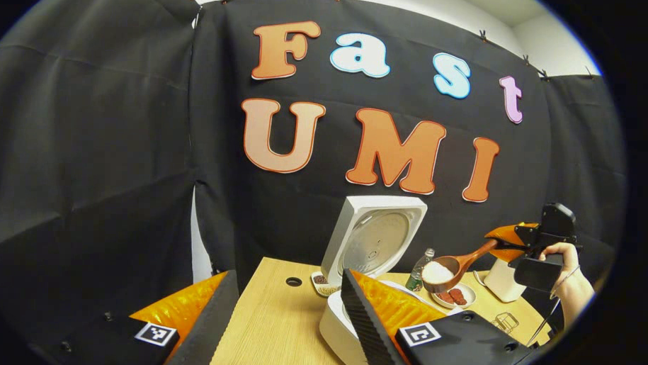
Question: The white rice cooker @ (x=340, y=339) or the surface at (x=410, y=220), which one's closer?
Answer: The white rice cooker @ (x=340, y=339).

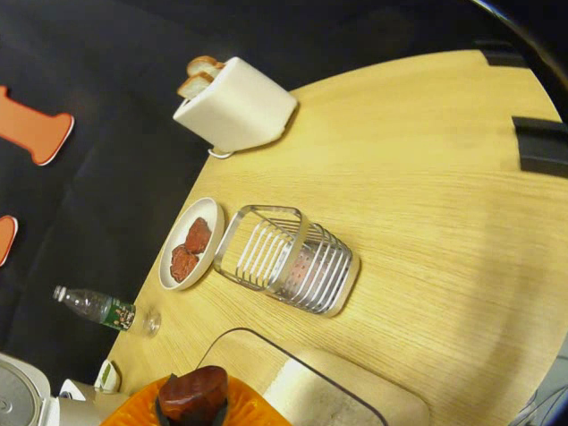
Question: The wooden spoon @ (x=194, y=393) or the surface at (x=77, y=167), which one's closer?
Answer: The wooden spoon @ (x=194, y=393).

